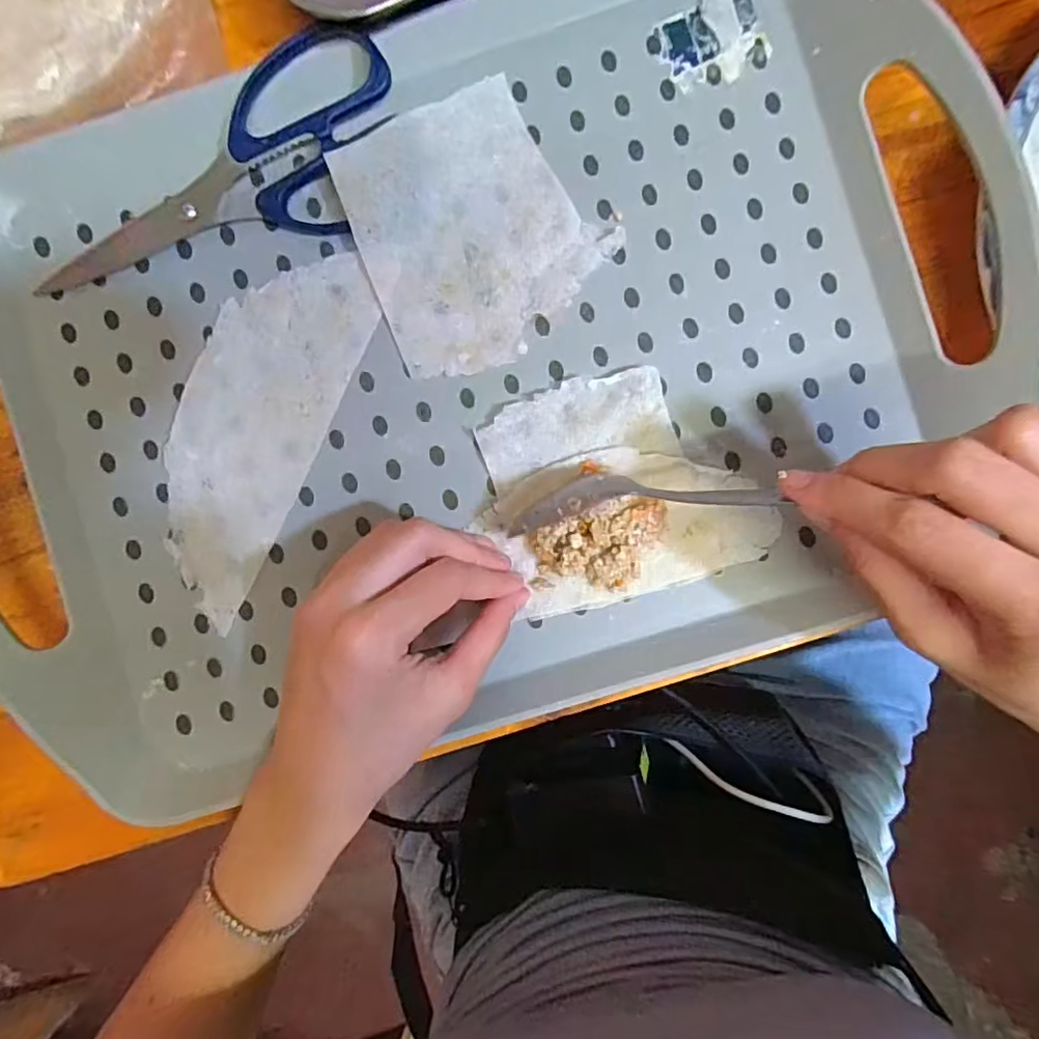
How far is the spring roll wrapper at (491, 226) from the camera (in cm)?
26.4
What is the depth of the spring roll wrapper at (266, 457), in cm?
27.4
